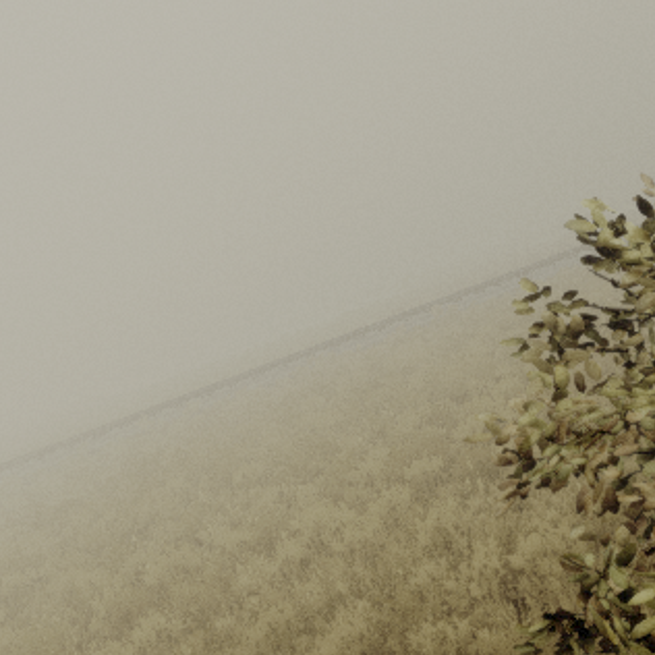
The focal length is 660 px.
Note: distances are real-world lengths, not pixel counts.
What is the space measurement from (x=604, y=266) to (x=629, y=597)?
1608 millimetres

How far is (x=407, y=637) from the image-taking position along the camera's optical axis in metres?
5.53

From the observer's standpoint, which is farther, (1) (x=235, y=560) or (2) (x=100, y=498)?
(2) (x=100, y=498)

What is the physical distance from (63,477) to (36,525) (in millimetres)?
6895

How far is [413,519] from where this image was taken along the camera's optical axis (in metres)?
7.09

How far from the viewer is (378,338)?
26.2 m

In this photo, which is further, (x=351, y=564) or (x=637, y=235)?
(x=351, y=564)

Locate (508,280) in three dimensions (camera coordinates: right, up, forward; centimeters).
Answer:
(759, 206, 2734)

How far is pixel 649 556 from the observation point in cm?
340

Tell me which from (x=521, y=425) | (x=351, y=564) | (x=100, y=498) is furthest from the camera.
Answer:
(x=100, y=498)

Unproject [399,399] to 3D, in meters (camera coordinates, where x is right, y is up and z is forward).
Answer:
(1.49, -1.37, 13.90)

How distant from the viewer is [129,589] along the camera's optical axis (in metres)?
8.81

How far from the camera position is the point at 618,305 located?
1553cm

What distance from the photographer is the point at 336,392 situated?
1742 centimetres

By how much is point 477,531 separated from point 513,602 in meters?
0.62

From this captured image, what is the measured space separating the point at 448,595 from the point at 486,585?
472 millimetres

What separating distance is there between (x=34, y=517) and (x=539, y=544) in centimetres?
1436

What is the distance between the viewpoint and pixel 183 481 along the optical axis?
1354cm

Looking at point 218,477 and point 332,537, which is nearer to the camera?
point 332,537

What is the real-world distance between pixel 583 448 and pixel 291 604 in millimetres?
4426

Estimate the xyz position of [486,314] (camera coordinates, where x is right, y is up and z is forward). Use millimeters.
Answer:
(5311, 562, 22050)

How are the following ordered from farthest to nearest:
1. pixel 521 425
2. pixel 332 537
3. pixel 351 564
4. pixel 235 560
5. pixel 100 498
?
pixel 100 498
pixel 235 560
pixel 332 537
pixel 351 564
pixel 521 425

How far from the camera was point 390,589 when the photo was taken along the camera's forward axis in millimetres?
6573
